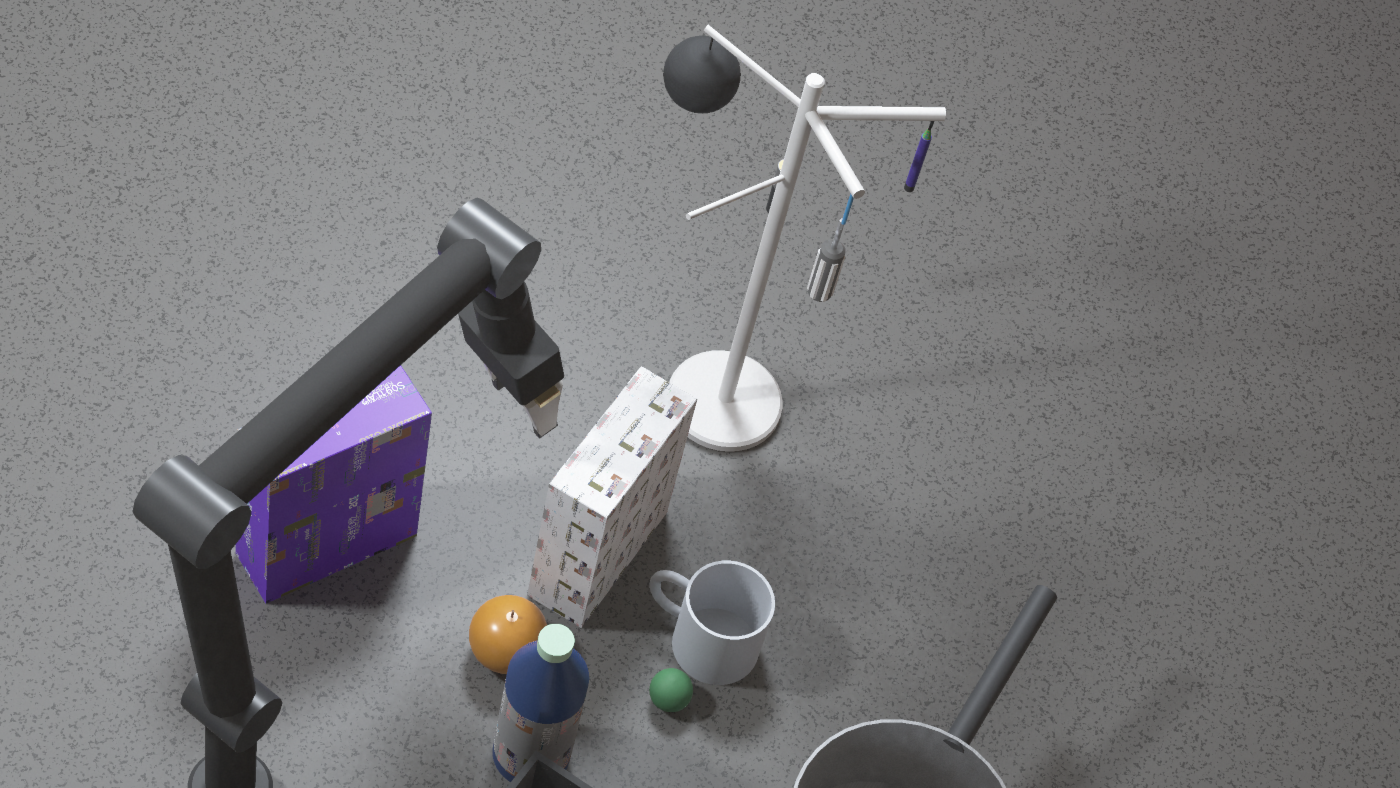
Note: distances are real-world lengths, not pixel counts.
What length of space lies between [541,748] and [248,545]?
13.11 inches

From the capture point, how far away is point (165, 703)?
7.748 ft

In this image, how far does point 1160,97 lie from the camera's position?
2949 mm

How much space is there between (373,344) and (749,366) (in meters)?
0.735

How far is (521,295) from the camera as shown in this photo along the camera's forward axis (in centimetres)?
213.3

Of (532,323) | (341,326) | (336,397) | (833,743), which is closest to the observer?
(336,397)

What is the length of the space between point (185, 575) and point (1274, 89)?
60.84 inches

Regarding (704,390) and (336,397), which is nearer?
(336,397)

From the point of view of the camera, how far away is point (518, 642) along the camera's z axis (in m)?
2.381

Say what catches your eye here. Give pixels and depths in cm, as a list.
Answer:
- pen (918, 161): 232.9 cm
- box (342, 494): 234.9 cm

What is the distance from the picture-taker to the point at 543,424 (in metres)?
2.280

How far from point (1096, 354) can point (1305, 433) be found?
22.5 centimetres

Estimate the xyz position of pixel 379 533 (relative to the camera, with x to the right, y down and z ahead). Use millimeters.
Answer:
(-293, 128, 2447)

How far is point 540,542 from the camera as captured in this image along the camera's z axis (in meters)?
2.396

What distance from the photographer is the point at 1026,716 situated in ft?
8.155

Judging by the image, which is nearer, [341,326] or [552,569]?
[552,569]

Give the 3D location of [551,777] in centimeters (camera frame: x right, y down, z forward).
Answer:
(-12.6, 32.4, 226.2)

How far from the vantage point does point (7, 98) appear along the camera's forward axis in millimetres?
2708
